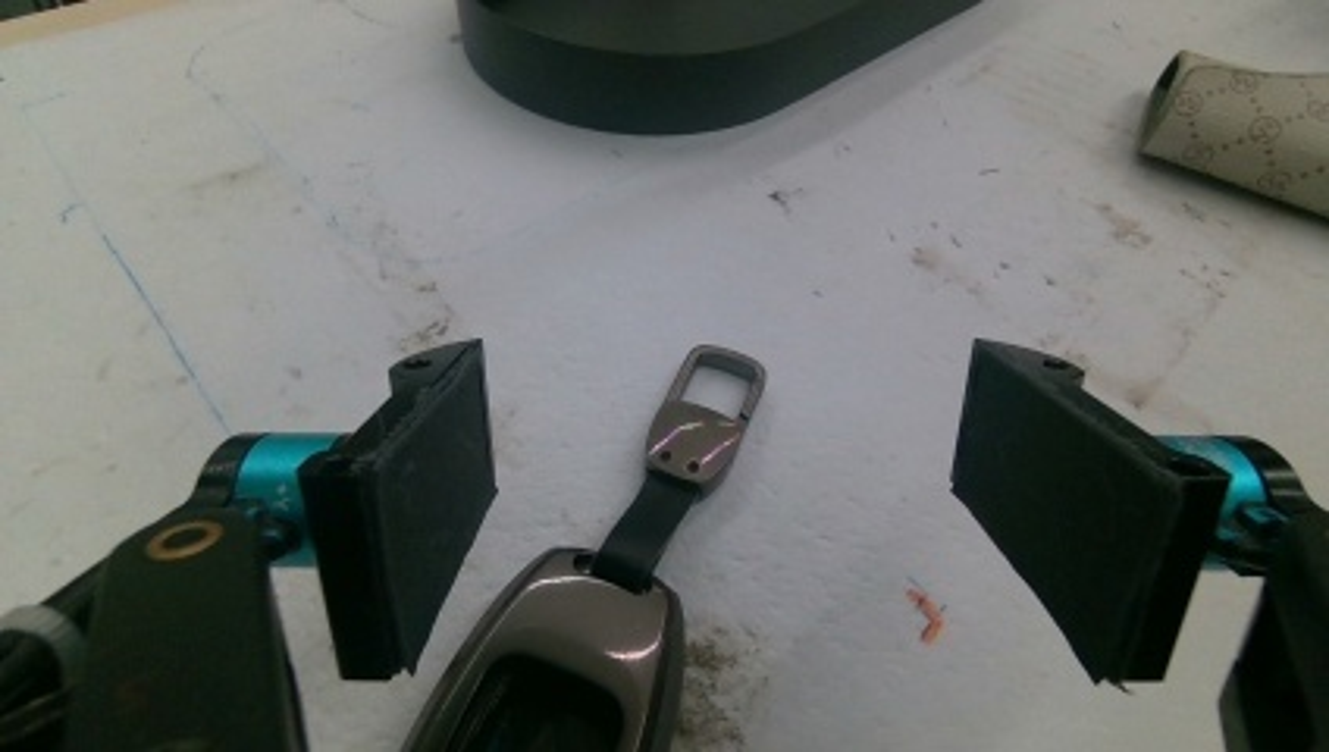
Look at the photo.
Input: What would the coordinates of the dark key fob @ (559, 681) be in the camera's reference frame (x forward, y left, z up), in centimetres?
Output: 12.5, 1.9, -5.6
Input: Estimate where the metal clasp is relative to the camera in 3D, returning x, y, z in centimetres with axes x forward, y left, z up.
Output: 16.1, -0.7, -1.4
